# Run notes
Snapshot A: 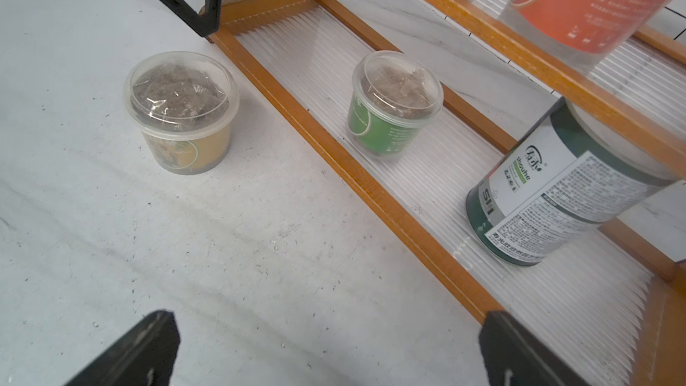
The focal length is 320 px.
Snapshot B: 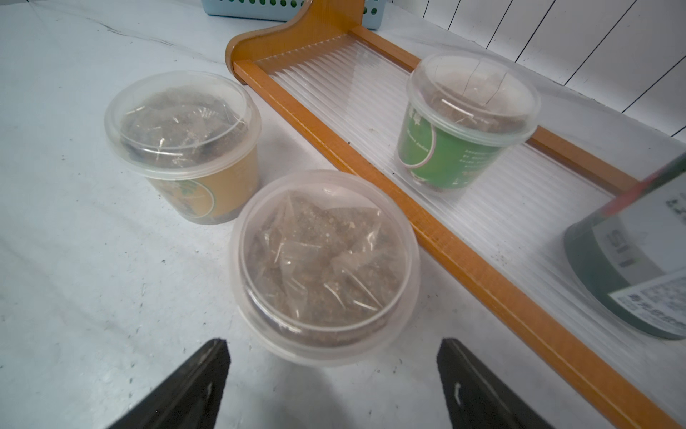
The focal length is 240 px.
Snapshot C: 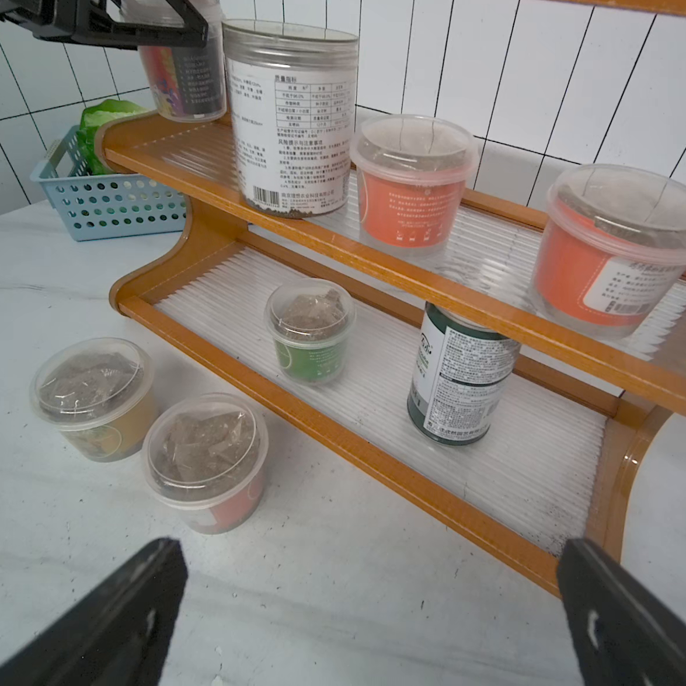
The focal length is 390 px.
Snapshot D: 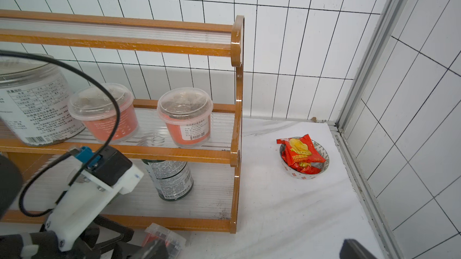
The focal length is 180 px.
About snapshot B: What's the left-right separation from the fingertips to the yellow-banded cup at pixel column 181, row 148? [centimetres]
left by 7.9

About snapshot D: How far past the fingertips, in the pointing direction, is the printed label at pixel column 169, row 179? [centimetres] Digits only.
21.1

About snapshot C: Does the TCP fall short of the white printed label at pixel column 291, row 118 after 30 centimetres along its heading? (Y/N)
N

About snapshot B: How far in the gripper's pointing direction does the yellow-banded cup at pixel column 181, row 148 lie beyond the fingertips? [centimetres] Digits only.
6.0

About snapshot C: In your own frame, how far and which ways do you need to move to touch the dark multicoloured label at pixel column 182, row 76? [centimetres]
left by 14.9, up by 11.9, forward by 28.6

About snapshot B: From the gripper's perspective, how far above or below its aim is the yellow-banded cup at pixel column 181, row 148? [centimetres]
up by 6.1

